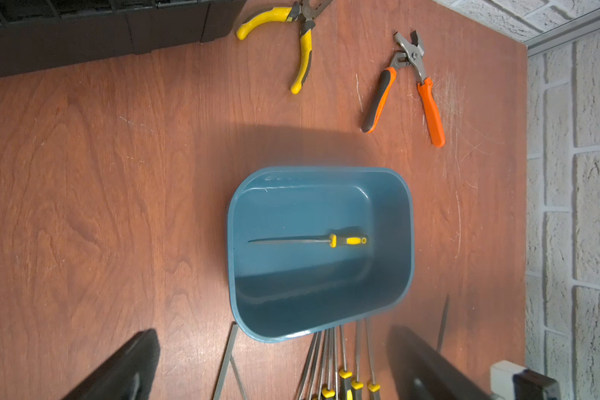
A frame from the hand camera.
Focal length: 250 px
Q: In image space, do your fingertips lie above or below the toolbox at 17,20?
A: below
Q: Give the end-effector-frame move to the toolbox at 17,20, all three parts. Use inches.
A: 6.0 to the left, 4.3 up and 4.5 forward
